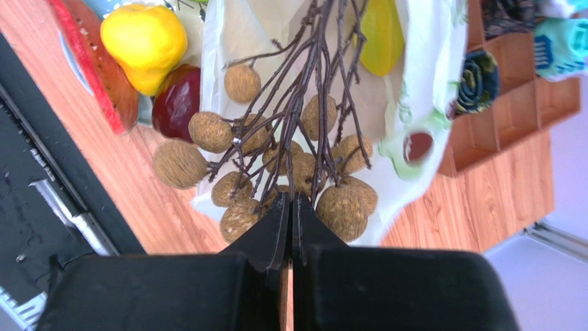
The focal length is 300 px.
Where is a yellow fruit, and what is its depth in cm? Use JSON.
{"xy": [144, 37], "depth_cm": 27.0}
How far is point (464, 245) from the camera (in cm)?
55.7
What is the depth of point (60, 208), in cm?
34.8
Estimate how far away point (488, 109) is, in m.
0.442
